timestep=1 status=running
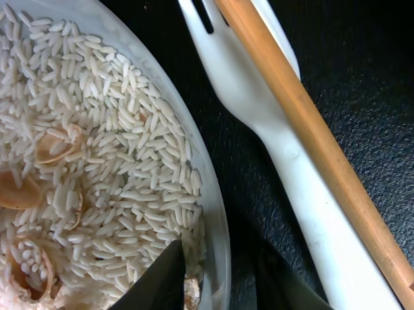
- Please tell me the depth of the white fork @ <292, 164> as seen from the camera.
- Approximately 3.1 inches.
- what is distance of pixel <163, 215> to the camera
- 3.7 inches.
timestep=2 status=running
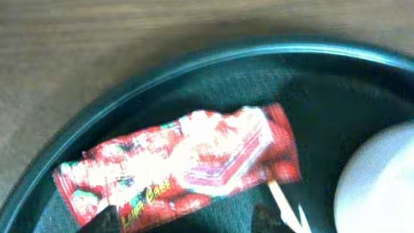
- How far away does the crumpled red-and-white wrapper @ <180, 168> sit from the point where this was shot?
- It's 6.0 inches away.
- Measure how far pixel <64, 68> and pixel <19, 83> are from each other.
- 1.2 inches or so.
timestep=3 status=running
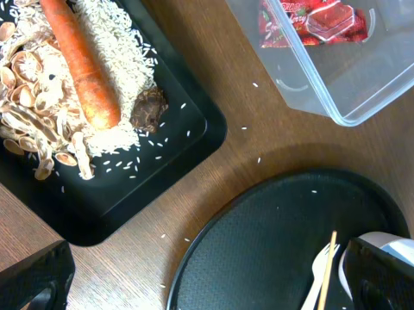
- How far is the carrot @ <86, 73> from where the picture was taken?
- Estimated at 9.4 inches.
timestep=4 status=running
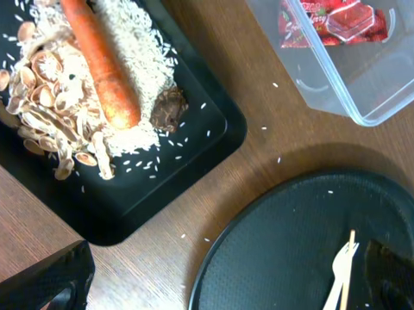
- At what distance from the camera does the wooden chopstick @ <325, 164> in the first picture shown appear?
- Roughly 2.9 inches.
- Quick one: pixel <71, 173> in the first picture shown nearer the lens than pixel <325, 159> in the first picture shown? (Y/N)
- N.
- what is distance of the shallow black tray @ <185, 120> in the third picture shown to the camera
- The shallow black tray @ <185, 120> in the third picture shown sits about 11.8 inches away.
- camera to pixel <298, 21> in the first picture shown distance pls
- Maybe 3.3 inches.
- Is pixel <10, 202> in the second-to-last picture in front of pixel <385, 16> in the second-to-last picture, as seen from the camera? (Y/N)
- Y.
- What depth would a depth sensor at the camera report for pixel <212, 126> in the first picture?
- Around 3.6 inches.
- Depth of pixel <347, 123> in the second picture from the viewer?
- Around 6.9 inches.
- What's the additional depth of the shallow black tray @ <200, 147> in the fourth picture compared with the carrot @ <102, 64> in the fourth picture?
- 2.4 inches behind.
